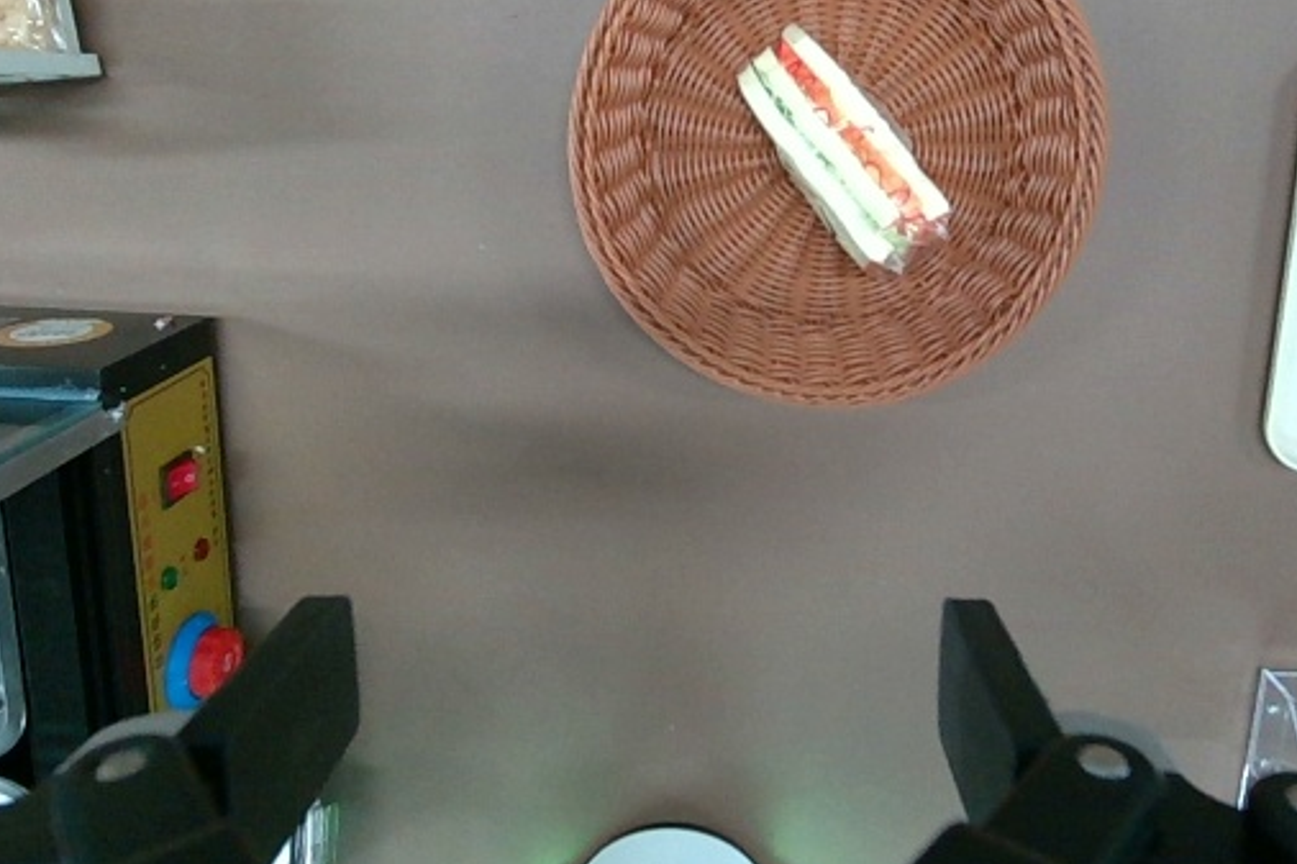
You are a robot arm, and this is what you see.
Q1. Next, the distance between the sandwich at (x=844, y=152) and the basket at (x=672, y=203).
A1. 0.130 metres

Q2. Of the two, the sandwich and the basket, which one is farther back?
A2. the basket

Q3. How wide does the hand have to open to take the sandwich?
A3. 0.056 metres

